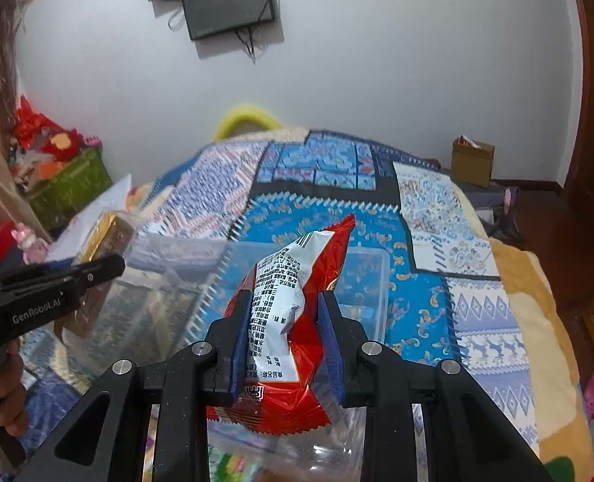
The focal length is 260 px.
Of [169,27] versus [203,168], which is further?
[169,27]

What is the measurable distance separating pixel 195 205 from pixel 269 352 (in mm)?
362

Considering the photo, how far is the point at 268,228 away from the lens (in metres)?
0.340

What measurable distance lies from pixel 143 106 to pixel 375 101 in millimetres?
1190

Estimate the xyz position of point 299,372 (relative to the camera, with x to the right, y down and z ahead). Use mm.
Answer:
(1, 49, 90)

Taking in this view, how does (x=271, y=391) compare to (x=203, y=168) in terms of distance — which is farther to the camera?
(x=203, y=168)

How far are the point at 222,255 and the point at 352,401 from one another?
0.892 ft

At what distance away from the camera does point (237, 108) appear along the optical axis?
3.740ft

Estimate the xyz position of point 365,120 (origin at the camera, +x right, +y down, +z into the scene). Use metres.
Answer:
(0.336, -0.573, 1.150)

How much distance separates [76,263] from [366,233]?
0.298 meters

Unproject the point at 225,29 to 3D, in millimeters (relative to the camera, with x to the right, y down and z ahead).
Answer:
(-288, -891, 822)

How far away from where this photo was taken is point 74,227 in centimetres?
75.4

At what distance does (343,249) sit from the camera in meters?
0.135

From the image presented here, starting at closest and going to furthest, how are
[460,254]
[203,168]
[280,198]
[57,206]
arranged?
1. [460,254]
2. [280,198]
3. [203,168]
4. [57,206]

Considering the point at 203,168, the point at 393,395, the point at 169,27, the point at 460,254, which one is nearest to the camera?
the point at 393,395

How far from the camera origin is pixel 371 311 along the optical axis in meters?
0.234

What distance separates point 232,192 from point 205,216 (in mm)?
57

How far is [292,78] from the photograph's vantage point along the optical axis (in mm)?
1035

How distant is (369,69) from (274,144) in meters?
0.861

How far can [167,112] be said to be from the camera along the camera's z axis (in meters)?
1.144

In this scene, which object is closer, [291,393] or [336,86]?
[291,393]

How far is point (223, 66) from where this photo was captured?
0.997 meters

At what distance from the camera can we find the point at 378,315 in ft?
0.502
